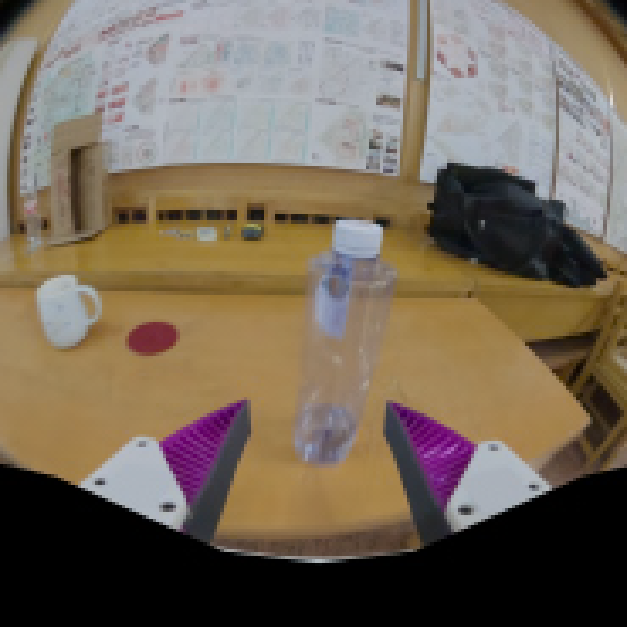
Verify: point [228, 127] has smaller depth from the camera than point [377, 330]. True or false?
False.
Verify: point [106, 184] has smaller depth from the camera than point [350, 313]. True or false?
False.
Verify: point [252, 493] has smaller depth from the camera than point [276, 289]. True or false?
True.
